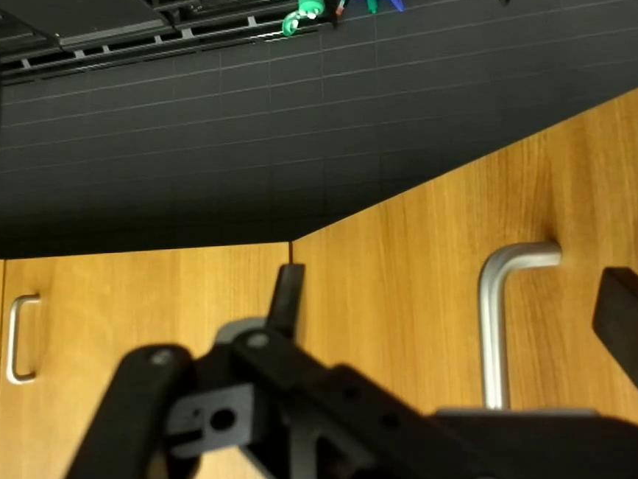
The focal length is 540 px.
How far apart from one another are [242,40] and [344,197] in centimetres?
34.9

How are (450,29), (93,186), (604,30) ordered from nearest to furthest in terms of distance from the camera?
(604,30), (450,29), (93,186)

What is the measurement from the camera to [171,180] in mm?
1025

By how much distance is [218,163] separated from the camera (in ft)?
3.256

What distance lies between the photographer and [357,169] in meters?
0.900

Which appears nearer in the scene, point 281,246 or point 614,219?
point 614,219

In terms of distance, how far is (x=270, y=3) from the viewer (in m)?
0.891

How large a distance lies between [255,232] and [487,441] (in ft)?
2.890

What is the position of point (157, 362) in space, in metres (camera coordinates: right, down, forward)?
(-0.031, 0.024, 0.106)

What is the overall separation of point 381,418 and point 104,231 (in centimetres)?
106.8

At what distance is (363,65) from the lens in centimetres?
90.7

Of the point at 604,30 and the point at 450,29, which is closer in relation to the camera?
the point at 604,30

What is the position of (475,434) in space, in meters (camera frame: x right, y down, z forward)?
(0.026, 0.033, 0.089)

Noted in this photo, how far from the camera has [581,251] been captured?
19.5 cm

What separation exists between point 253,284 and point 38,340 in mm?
319

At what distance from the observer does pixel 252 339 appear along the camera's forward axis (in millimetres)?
115

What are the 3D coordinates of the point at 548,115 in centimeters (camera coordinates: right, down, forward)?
(35.2, -19.0, 80.5)

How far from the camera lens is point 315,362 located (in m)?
0.106

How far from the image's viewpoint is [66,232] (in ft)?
3.597

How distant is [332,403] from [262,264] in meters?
0.523

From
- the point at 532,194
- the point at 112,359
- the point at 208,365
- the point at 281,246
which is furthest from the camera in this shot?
the point at 112,359

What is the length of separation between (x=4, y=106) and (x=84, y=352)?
73.5 centimetres
